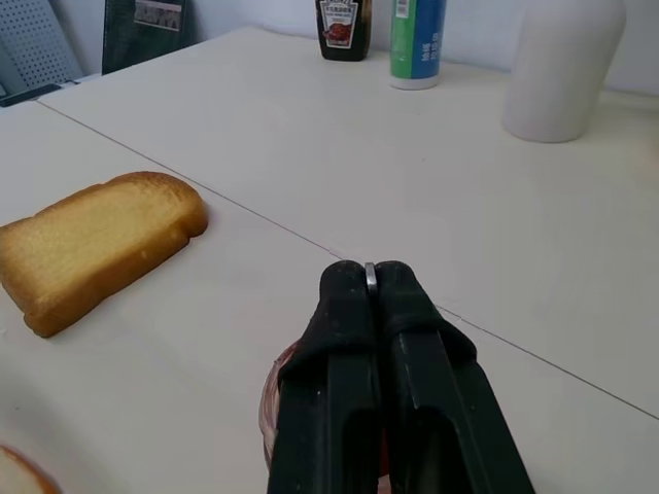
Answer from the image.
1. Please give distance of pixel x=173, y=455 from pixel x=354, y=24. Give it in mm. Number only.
554
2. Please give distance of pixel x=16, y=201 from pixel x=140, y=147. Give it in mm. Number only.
123
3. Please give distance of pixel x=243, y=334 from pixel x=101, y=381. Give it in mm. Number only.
80
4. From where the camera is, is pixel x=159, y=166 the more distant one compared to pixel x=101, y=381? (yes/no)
yes
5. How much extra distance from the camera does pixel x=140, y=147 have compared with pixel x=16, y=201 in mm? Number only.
65
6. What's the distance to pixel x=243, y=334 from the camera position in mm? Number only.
237
